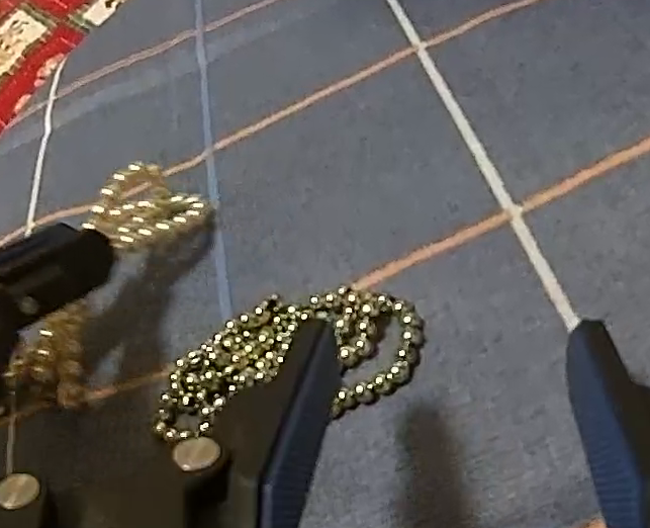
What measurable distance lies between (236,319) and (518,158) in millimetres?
98

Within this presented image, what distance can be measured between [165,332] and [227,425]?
11.1 centimetres

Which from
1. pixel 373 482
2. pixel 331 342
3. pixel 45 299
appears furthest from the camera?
pixel 45 299

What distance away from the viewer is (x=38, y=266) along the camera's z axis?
0.171 metres

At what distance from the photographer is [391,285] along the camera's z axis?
0.172 meters

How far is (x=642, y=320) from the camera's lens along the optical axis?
0.134 metres

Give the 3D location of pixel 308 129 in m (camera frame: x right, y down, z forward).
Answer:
(-0.006, -0.048, 0.222)

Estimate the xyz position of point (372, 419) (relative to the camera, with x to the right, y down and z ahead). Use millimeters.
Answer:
(11, 39, 153)

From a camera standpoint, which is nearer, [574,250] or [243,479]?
[243,479]

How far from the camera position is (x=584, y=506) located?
0.119 m

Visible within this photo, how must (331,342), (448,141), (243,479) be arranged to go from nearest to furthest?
(243,479) → (331,342) → (448,141)

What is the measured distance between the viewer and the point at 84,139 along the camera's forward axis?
273 mm

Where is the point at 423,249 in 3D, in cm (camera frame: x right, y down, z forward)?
(2.8, -0.4, 17.4)

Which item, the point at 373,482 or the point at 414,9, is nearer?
the point at 373,482

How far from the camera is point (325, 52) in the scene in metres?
0.243

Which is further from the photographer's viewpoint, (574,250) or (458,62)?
(458,62)

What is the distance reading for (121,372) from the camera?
19.4 centimetres

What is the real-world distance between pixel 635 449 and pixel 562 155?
0.114 metres

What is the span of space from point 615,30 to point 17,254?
21.4cm

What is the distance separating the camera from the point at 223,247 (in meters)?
0.207

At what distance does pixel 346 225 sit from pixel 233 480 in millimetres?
118

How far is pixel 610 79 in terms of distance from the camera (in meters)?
0.177

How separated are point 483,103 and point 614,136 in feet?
0.152
